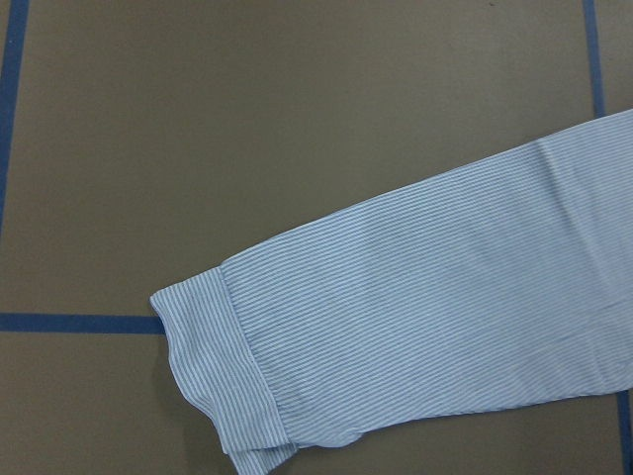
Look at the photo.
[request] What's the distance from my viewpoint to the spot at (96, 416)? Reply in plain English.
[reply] Around 9.0 inches.
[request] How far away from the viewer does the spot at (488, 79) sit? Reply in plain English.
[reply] Approximately 12.1 inches.
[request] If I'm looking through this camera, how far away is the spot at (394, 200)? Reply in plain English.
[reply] The depth is 11.0 inches.
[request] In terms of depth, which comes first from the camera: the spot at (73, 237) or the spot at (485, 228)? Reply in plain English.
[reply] The spot at (73, 237) is in front.
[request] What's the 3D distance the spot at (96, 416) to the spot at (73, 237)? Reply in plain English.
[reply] That's roughly 3.6 inches.
